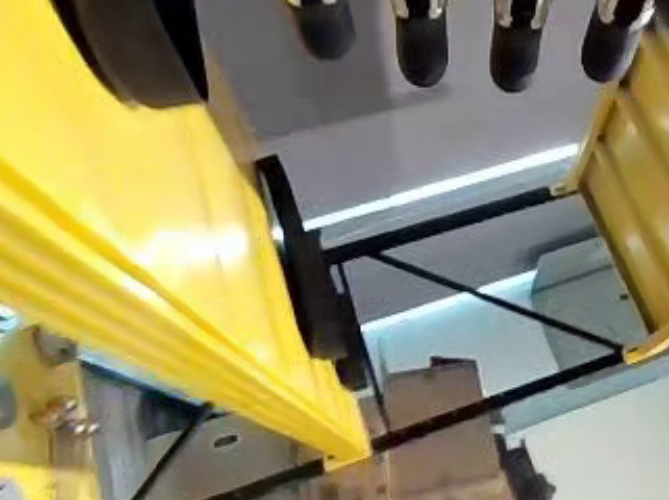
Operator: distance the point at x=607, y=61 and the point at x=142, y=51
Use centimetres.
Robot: ~23.8 cm
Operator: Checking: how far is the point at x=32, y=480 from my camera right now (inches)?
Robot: ~35.8 in
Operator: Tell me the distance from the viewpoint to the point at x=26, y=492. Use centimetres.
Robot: ~89.4 cm
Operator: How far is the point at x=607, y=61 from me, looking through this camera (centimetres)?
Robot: ~19.5 cm
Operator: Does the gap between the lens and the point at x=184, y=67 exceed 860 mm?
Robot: no
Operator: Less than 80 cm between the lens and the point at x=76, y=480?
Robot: no
